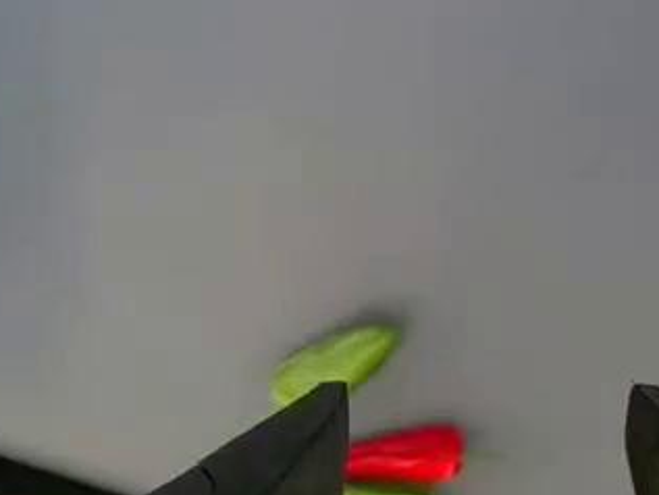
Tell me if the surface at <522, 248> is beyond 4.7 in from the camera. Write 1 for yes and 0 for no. 1
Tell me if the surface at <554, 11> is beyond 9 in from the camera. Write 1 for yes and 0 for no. 0
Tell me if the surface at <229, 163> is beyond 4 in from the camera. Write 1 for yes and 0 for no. 1
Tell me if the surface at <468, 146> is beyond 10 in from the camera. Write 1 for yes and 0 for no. 0
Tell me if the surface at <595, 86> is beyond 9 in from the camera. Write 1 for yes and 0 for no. 0
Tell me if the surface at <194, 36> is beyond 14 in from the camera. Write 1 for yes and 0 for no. 0
